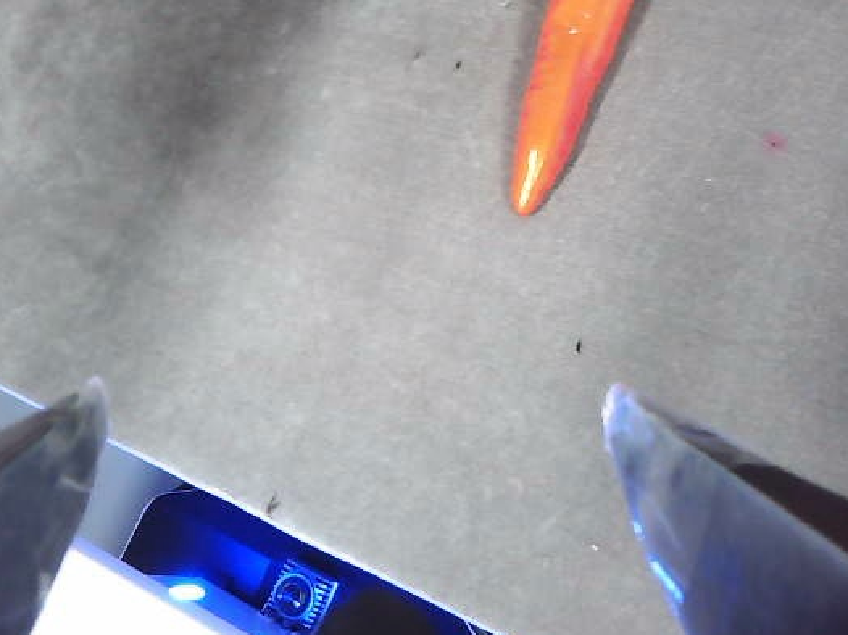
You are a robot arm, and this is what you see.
Input: What horizontal-and-vertical displacement aligns the gripper with the carrot at (568, 65)? Reply in plain English.
Output: Needs 9.8 cm right and 3.6 cm up to point at the carrot at (568, 65).
Input: Estimate how far from the lens the carrot at (568, 65) is. Tell me briefly.
Output: 34.5 cm, roughly.
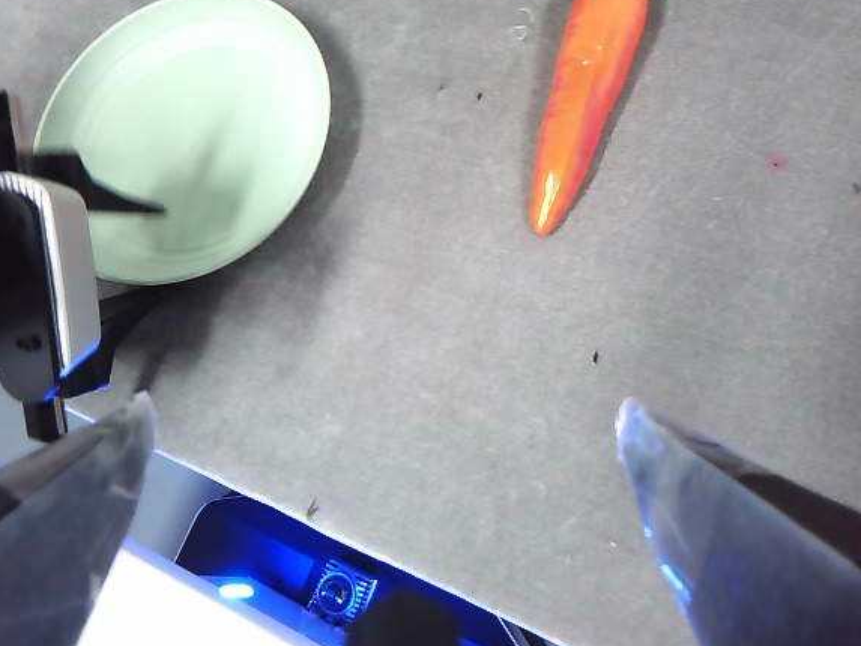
Input: What horizontal-and-vertical displacement aligns the gripper with the carrot at (583, 96)? Reply in plain English.
Output: Needs 9.7 cm right and 3.8 cm up to point at the carrot at (583, 96).
Input: Estimate how far from the lens the carrot at (583, 96) is. Tell me briefly.
Output: 34.2 cm, roughly.
